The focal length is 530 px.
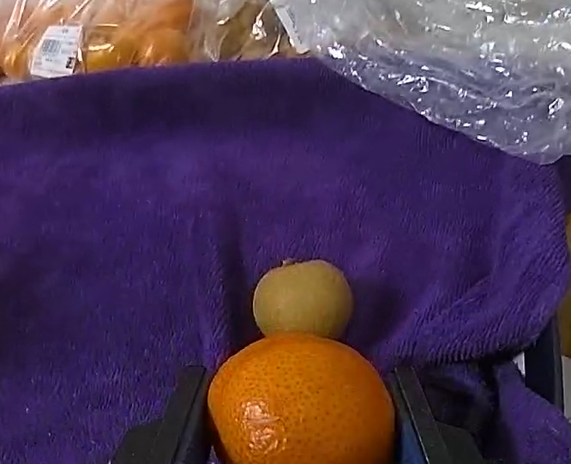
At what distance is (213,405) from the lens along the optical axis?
10.0 centimetres

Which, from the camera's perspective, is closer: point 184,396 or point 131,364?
point 184,396

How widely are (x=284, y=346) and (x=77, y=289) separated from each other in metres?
0.11

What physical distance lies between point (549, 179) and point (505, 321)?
0.158 ft

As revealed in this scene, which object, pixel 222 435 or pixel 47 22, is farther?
pixel 47 22

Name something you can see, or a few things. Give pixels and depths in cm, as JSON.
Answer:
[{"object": "small yellow-green round fruit", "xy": [302, 299], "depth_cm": 13.8}, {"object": "larger dimpled orange", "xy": [299, 430], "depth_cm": 9.0}]

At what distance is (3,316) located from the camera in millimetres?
181

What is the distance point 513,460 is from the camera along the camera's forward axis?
3.87 inches

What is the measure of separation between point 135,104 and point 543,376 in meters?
0.21

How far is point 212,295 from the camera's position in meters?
0.17

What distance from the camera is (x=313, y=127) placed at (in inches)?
8.29

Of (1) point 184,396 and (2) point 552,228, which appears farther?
(2) point 552,228

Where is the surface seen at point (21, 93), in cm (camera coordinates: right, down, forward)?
(-14.2, -7.5, 25.2)

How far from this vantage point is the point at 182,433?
3.56 inches

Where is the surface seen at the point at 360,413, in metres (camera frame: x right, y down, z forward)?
(0.014, 0.034, 0.093)

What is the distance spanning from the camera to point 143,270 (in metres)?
0.18

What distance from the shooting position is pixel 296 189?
0.655 feet

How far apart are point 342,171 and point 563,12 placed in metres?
0.11
